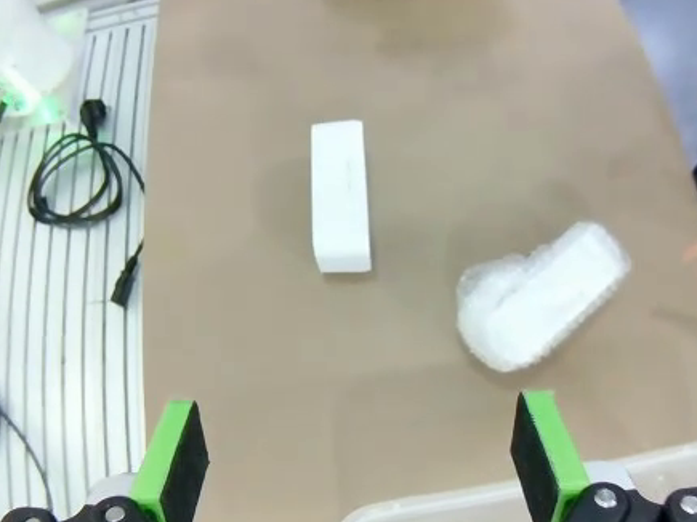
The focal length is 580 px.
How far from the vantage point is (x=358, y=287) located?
0.550 m

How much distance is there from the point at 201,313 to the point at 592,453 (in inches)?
15.34

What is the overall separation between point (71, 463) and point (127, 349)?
16.3 centimetres

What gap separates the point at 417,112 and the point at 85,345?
1.614ft

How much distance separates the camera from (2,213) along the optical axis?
2.499ft

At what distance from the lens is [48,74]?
793mm

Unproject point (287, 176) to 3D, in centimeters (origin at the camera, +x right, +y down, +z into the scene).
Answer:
(-6.2, -8.6, 59.4)

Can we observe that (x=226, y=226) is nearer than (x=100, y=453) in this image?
Yes

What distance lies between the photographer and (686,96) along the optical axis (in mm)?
1661

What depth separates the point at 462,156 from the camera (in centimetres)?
58.9

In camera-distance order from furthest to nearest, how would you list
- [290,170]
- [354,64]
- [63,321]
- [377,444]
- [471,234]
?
[63,321], [354,64], [290,170], [471,234], [377,444]

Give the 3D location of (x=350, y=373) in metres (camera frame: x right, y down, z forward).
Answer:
(0.001, 0.102, 0.524)

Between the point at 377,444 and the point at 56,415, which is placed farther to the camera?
the point at 56,415

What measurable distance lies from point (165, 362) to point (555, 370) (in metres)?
0.365

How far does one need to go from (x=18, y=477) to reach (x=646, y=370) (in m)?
0.736

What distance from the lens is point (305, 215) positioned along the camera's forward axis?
0.579 meters

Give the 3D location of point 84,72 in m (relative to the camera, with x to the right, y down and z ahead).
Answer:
(-0.423, -0.298, 0.838)

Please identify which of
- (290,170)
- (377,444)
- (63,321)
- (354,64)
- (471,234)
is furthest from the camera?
(63,321)

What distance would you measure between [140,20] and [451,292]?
689mm

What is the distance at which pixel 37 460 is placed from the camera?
0.617 metres

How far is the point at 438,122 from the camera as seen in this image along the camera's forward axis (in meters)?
0.604

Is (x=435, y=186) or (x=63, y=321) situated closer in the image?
(x=435, y=186)

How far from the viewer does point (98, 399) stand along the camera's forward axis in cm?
66.3
